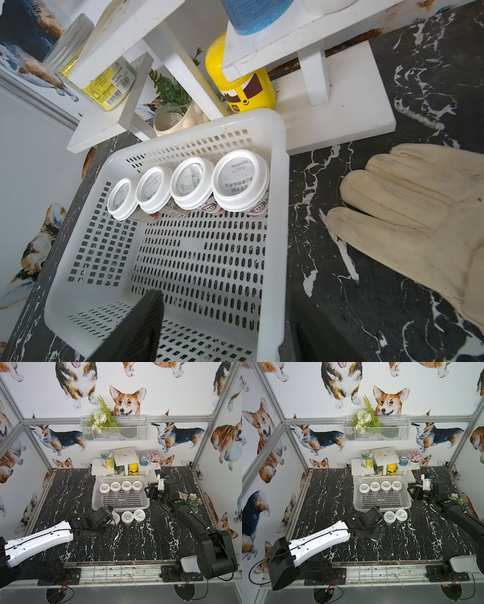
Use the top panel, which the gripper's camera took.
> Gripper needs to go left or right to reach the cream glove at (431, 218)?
right
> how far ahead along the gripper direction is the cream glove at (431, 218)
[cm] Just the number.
9.7
